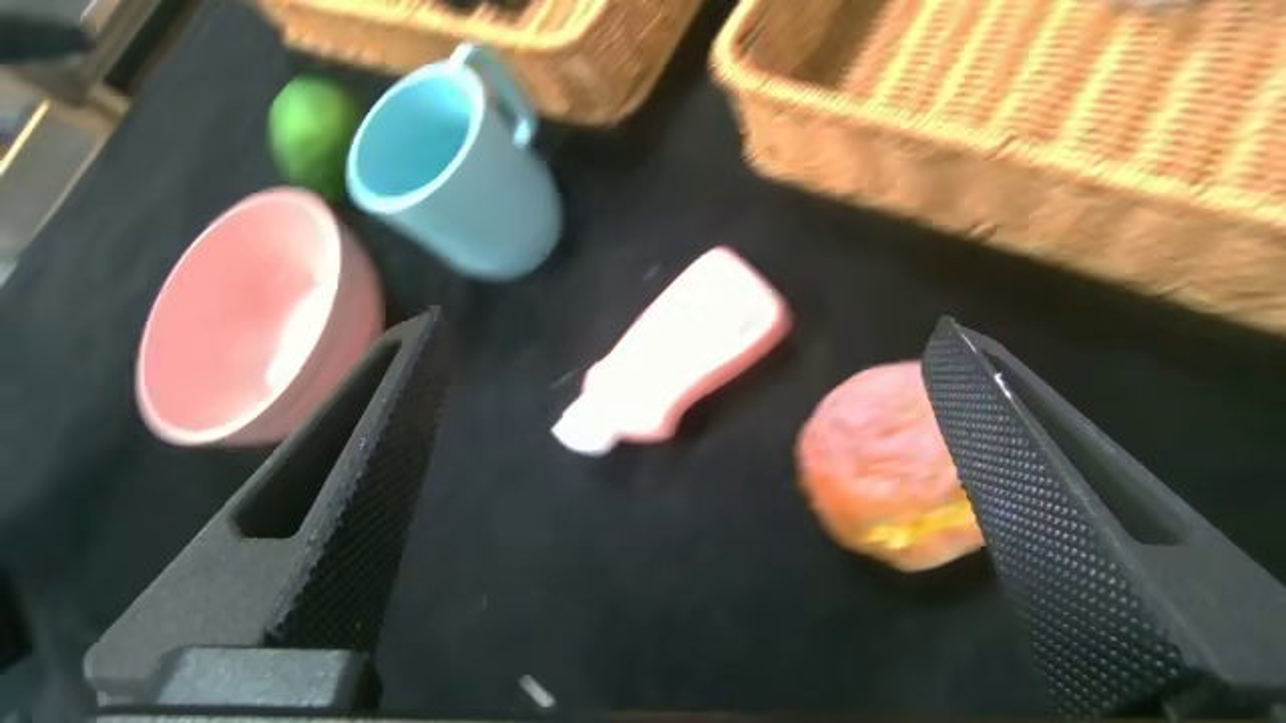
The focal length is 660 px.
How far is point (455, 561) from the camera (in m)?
0.330
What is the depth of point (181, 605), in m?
0.070
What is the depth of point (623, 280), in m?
0.350
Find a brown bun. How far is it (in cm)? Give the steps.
Pixel: (873, 458)
Edge pixels: (845, 382), (913, 569)
Span in the image = sqrt((913 - 845)**2 + (569 - 382)**2) = 199 px
Real span ~ 7.2 cm
Distance = focal length * real span / span in the image = 660 * 7.2 / 199 = 23.9 cm
